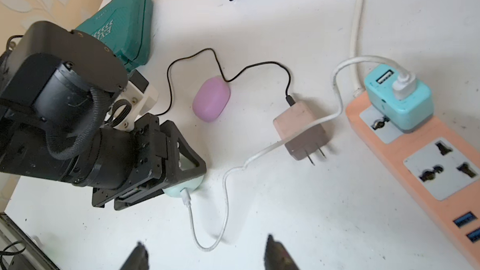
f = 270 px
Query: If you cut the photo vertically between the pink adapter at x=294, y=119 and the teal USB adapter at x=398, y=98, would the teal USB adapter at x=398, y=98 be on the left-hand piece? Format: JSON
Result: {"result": "no"}
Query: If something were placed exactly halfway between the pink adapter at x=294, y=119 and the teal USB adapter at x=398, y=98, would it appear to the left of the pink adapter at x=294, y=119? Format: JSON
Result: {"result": "no"}
